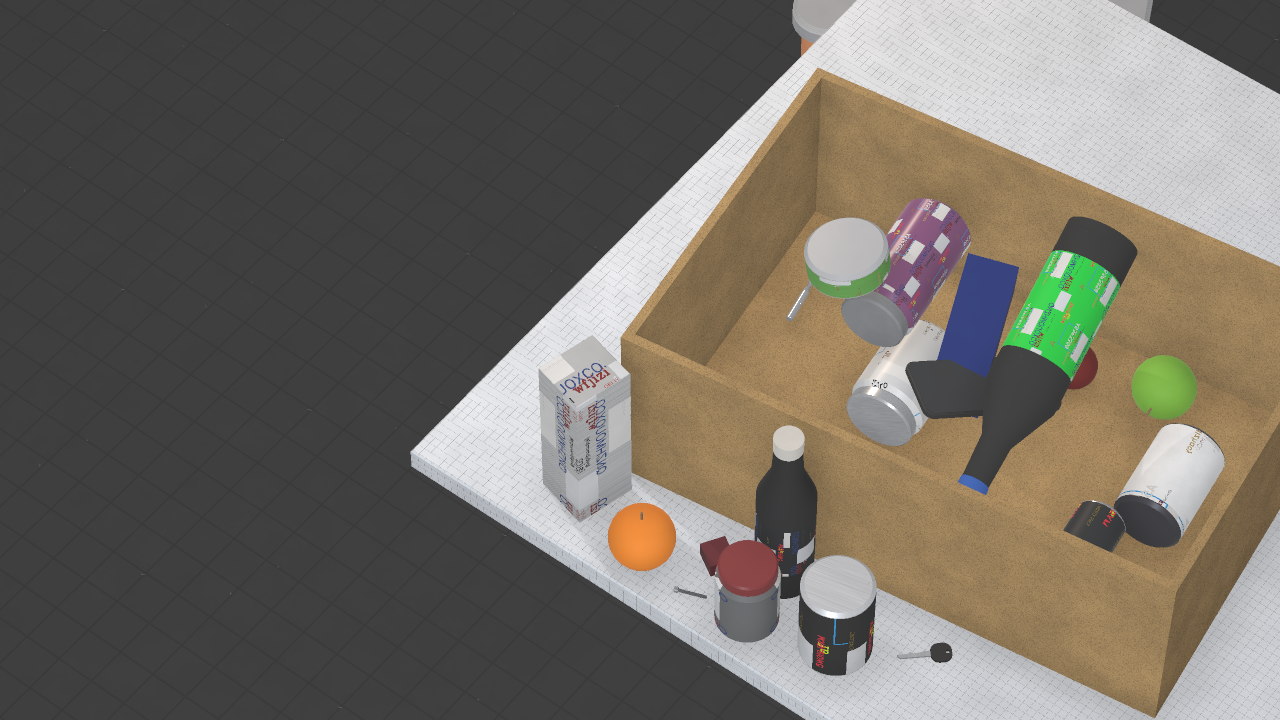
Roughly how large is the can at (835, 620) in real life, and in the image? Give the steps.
True size ≈ 12.4 cm
Endpoints: (832, 675), (840, 555)
Size in pixels = √((840 − 832)² + (675 − 555)²) = 120 px
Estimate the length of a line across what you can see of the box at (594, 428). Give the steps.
True size ≈ 8.9 cm
Endpoints: (541, 430), (630, 427)
Size in pixels = √((630 − 541)² + (430 − 427)²) = 89 px
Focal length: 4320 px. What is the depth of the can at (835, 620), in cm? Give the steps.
Distance = focal length × true size / size in pixels = 4320 × 12.4 / 120 = 446.4 cm
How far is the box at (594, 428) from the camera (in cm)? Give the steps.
Distance = focal length × true size / size in pixels = 4320 × 8.9 / 89 = 432.0 cm
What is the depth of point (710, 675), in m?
5.351
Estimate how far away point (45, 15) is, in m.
6.011
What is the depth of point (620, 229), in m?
5.777
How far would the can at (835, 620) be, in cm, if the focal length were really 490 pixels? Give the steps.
Distance = focal length × true size / size in pixels = 490 × 12.4 / 120 = 50.6 cm
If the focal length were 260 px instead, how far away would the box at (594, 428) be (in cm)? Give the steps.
Distance = focal length × true size / size in pixels = 260 × 8.9 / 89 = 26.0 cm
